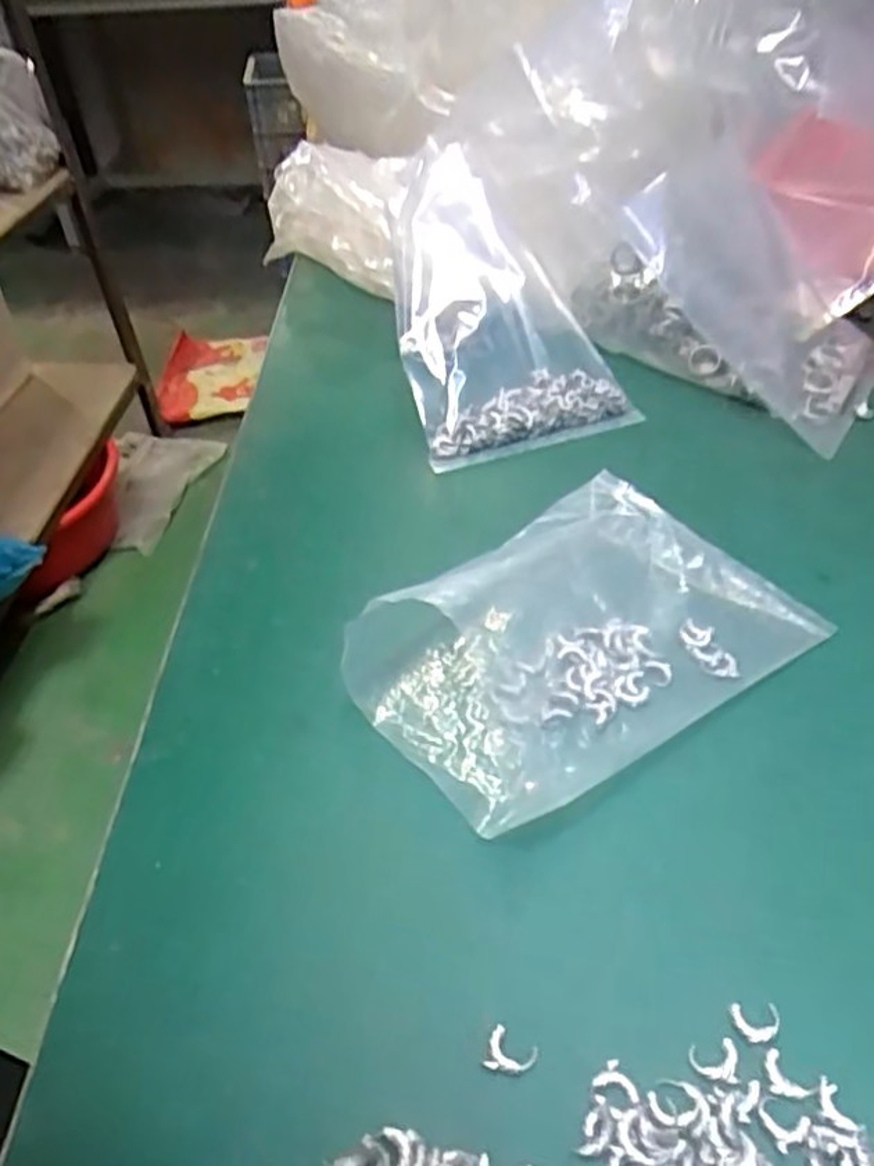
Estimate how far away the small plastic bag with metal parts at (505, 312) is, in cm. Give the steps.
Edge pixels: (451, 143), (537, 448)
Physical size: about 21.2 cm
Size in the image = sqrt((537 - 451)^2 + (448 - 143)^2) = 317 px
Focal length: about 820 px
Distance from the camera = focal length * physical size / size in the image = 820 * 21.2 / 317 = 54.8 cm
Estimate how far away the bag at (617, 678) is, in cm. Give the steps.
Edge pixels: (343, 681), (832, 628)
Physical size: about 22.3 cm
Size in the image = sqrt((832 - 343)^2 + (681 - 628)^2) = 492 px
Distance from the camera = focal length * physical size / size in the image = 820 * 22.3 / 492 = 37.2 cm
